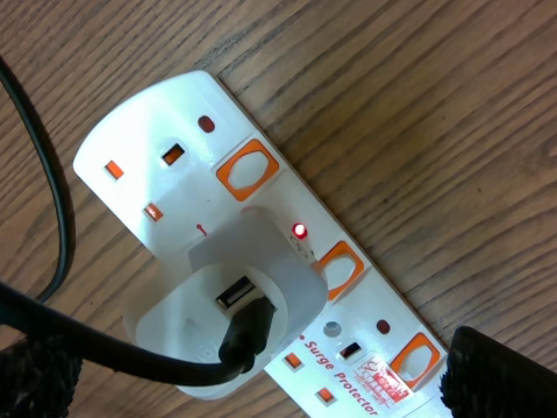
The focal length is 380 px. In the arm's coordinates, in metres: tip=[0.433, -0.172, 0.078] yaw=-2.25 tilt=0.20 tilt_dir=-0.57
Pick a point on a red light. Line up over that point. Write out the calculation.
Red light: at (302, 233)
Going straight down, the gripper lands at: (267, 320)
Error right in the picture ≈ 0.013 m
Error up in the picture ≈ 0.011 m
Picture right, in the arm's axes = (cos(yaw), sin(yaw)) = (cos(-2.25), sin(-2.25)) = (-0.628, -0.778)
Picture up, in the arm's axes = (-sin(yaw), cos(yaw)) = (0.778, -0.628)
Move = error right × picture right + error up × picture up = 0.013 × (-0.628, -0.778) + 0.011 × (0.778, -0.628) = (0.000, -0.017) m
Goal = tip + move = (0.433, -0.172) + (0.000, -0.017) = (0.433, -0.189) m
Length of the move = √(0.000² + (-0.017)²) = 0.017 m
Already lined up (within 0.02 m)? 0.017 < 0.02, so yes
